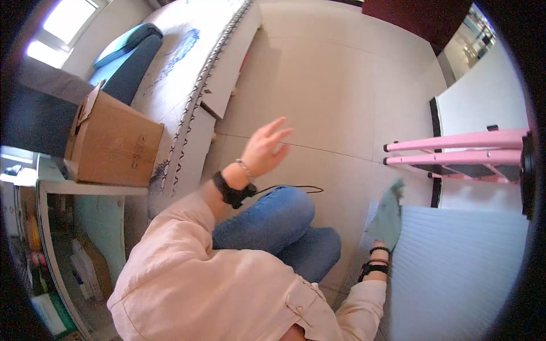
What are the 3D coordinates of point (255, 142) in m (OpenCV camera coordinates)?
(-0.026, -0.071, 0.361)

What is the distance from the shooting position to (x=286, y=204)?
498 mm

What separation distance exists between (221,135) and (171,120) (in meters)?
0.36

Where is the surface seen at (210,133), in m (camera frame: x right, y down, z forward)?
(-0.289, -0.220, 0.832)

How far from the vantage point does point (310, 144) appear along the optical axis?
919mm

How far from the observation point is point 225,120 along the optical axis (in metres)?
0.84

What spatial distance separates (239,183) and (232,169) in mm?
32

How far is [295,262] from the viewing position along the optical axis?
491mm

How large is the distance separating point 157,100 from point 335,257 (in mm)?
855

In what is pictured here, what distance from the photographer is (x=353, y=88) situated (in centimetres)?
79.9

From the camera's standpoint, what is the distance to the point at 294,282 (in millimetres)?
251

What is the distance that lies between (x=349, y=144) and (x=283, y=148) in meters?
0.59

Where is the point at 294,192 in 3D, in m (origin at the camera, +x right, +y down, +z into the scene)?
(0.077, 0.045, 0.511)

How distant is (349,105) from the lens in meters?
0.81

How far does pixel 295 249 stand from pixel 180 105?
0.60m

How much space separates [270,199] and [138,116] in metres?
0.48

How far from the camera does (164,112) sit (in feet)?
1.70

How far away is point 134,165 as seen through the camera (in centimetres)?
41.0
